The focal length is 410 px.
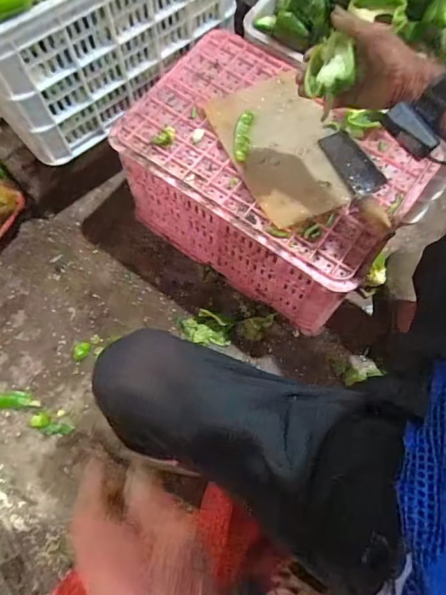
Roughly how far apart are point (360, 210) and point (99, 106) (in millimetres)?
540

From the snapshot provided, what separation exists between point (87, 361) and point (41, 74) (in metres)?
0.536

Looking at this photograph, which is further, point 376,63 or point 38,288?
point 38,288

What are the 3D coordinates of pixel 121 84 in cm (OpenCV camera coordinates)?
(-19.8, -41.4, 80.5)

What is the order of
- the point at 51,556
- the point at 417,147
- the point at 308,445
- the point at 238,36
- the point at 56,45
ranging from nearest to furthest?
the point at 308,445 → the point at 417,147 → the point at 56,45 → the point at 51,556 → the point at 238,36

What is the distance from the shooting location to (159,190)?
0.802 meters

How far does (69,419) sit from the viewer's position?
2.748 ft

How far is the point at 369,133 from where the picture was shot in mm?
728

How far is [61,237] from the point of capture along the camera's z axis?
98.5cm

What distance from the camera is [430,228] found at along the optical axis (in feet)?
3.185

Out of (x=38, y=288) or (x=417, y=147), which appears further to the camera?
(x=38, y=288)

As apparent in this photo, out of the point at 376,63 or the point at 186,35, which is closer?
the point at 376,63

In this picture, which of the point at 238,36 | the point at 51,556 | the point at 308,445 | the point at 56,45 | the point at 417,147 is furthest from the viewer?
the point at 238,36

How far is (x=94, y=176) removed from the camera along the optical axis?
0.996 meters

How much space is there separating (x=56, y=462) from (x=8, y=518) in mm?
121

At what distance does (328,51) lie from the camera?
20.42 inches

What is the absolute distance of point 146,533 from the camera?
30.4 centimetres

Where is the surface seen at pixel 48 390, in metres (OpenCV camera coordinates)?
(-0.364, 0.194, 0.864)

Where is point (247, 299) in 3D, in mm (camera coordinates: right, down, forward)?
(55, 5, 927)

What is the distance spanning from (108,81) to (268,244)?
17.77 inches

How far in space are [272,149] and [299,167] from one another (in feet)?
0.197

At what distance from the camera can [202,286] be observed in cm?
93.9

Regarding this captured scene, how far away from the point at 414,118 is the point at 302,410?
1.161 ft
